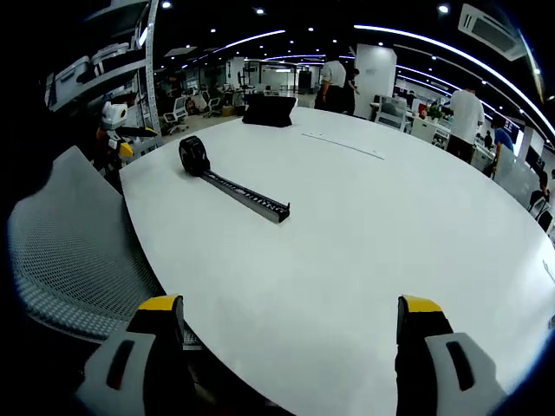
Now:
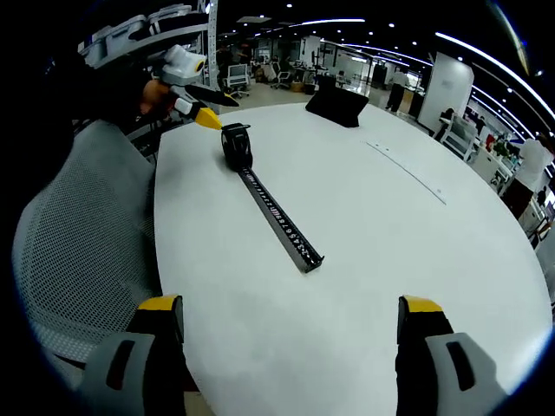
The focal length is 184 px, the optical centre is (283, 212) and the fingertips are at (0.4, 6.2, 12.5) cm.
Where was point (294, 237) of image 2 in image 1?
[261, 201]
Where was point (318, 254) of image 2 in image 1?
[283, 204]
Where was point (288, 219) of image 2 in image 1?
[252, 192]
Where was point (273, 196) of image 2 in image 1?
[235, 182]
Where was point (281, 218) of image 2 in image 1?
[246, 193]
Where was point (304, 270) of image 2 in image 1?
[277, 221]
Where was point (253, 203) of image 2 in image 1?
[220, 193]
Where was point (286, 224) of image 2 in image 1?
[251, 195]
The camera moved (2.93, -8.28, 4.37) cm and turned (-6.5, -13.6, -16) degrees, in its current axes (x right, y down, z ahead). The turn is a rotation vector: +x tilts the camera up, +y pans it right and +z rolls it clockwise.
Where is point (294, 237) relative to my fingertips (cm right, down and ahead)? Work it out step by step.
Same point in image 1: (261, 201)
Lens distortion: small
Corrected for the turn = (261, 201) rotated by (6.5, 13.6, 16) degrees = (311, 180)
Disparity in y = 180 - 237 = -57 px
Pixels from centre = 180 - 212 = -32 px
Depth = (focal length * move down - pixels from centre * move ahead) / disparity = (184 * (-8.28) - (-32) * 4.37) / (-57) = (-1523.52 - (-139.84)) / (-57) = -1383.68 / (-57) = 24.3 cm
Right of the camera = (x - centre x) * depth / focal length = (294 - 283) * 24.3 / 184 = 1.5 cm
Down from the camera = (y - centre y) * depth / focal length = (237 - 212) * 24.3 / 184 = 3.3 cm
From the fingertips = (right, down, depth) - fingertips = (1.5, 3.3, 24.3) - (0.4, 6.2, 12.5) = (1.1, -2.9, 11.8) cm
If I closed now, would that point be between the fingertips? no
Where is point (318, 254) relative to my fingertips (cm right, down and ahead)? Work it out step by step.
Same point in image 1: (283, 204)
Lens distortion: small
Corrected for the turn = (283, 204) rotated by (6.5, 13.6, 16) degrees = (333, 189)
Disparity in y = 189 - 254 = -65 px
Pixels from centre = 189 - 212 = -23 px
Depth = (focal length * move down - pixels from centre * move ahead) / disparity = (184 * (-8.28) - (-23) * 4.37) / (-65) = (-1523.52 - (-100.51)) / (-65) = -1423.01 / (-65) = 21.9 cm
Right of the camera = (x - centre x) * depth / focal length = (318 - 283) * 21.9 / 184 = 4.2 cm
Down from the camera = (y - centre y) * depth / focal length = (254 - 212) * 21.9 / 184 = 5.0 cm
From the fingertips = (right, down, depth) - fingertips = (4.2, 5.0, 21.9) - (0.4, 6.2, 12.5) = (3.8, -1.2, 9.4) cm
If I closed now, would that point be between the fingertips? no
